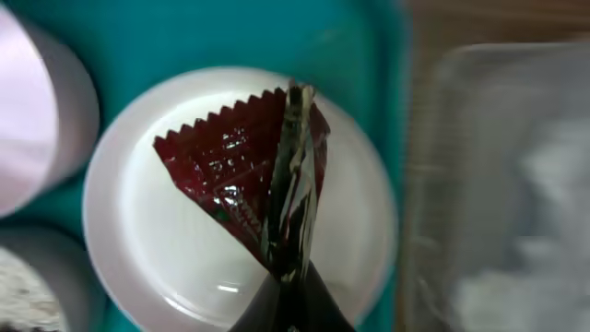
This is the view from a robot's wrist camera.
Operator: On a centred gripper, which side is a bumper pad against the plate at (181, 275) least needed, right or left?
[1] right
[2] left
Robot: [1]
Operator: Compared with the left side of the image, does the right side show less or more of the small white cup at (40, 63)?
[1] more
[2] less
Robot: [2]
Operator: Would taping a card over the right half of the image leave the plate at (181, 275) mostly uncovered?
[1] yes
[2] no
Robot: [1]
